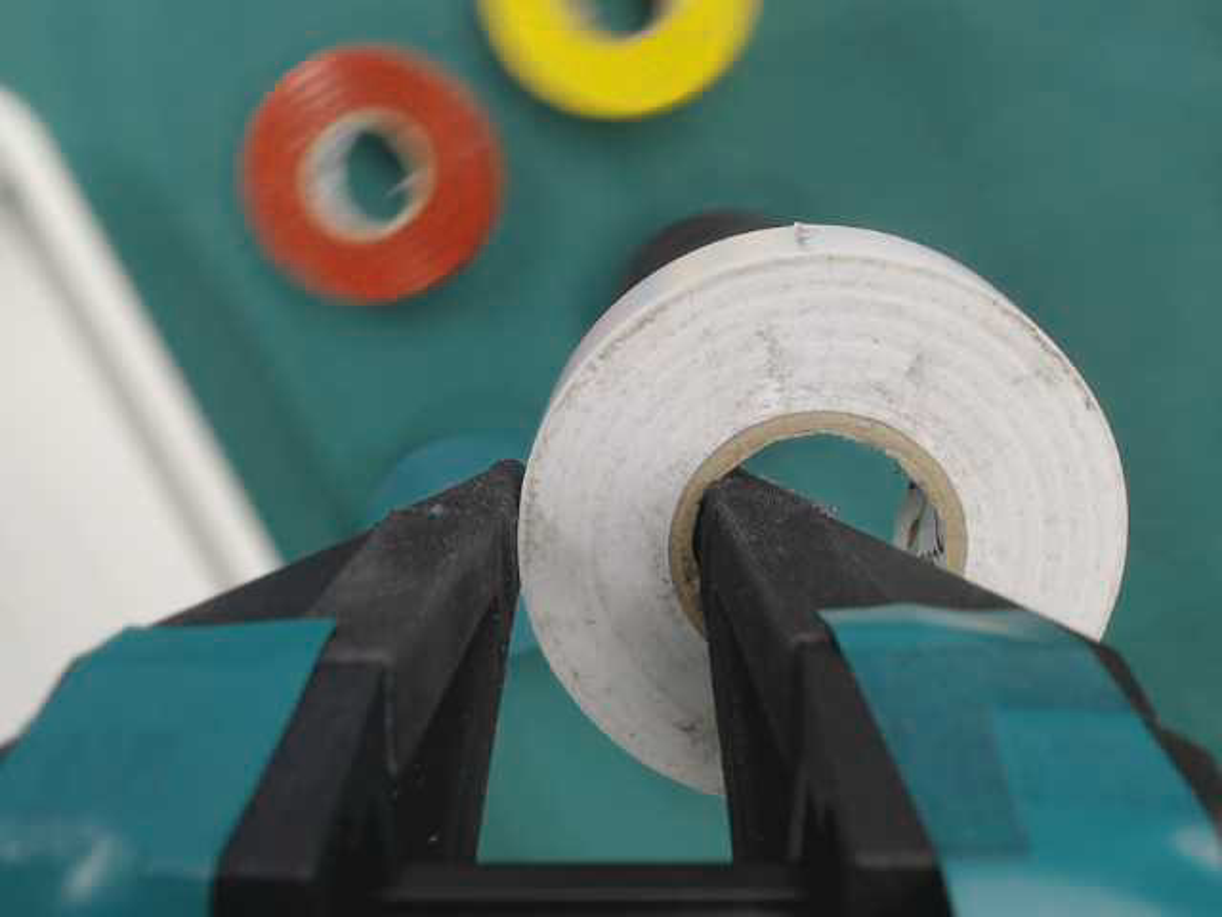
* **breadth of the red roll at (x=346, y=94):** 7.6 centimetres.
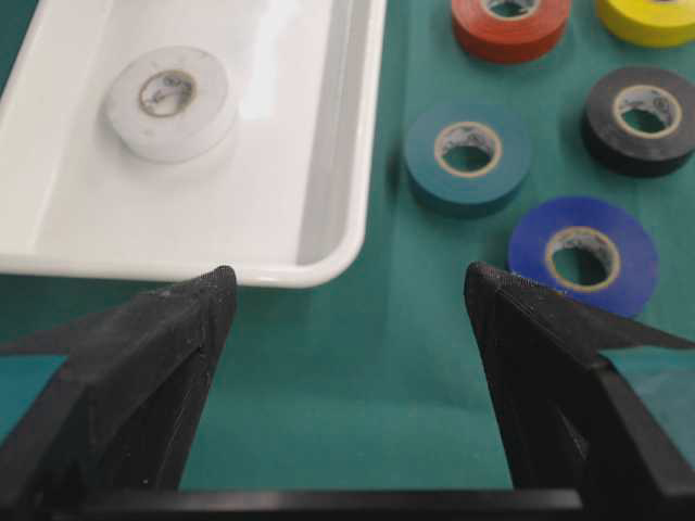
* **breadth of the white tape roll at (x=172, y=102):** 7.4 centimetres.
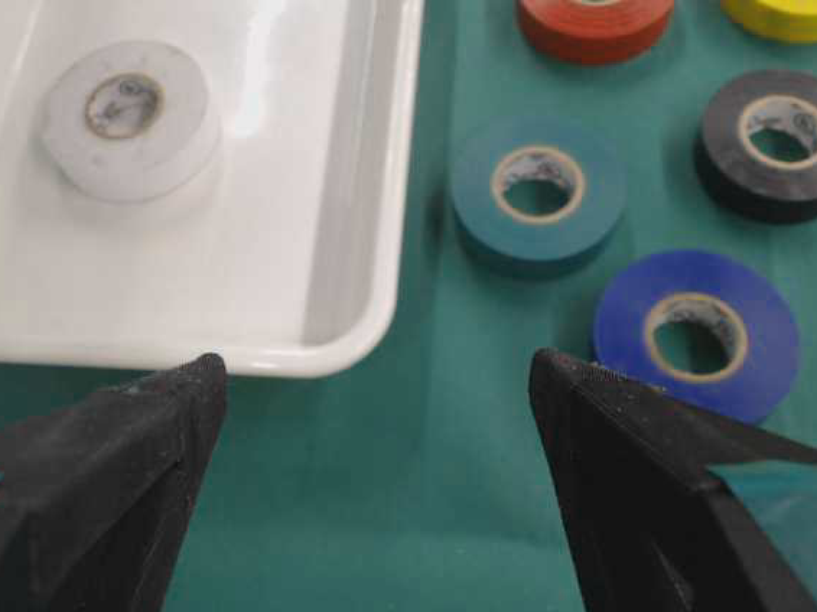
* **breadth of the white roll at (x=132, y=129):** 7.3 centimetres.
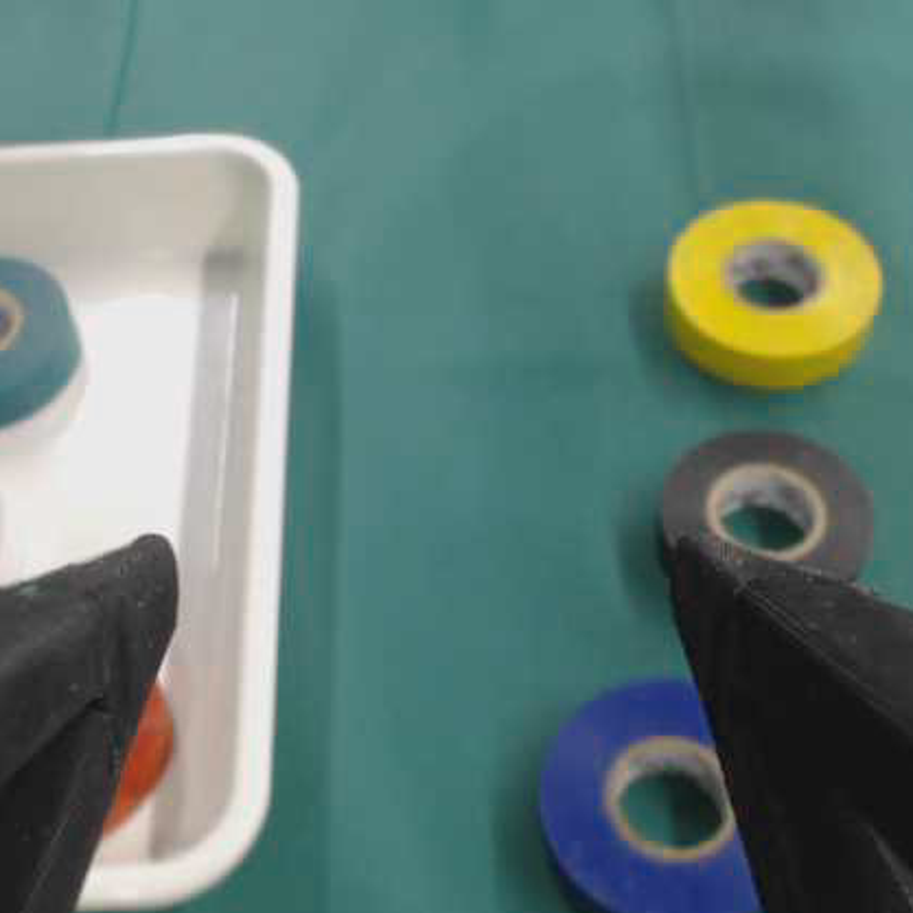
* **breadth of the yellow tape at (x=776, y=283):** 7.2 centimetres.
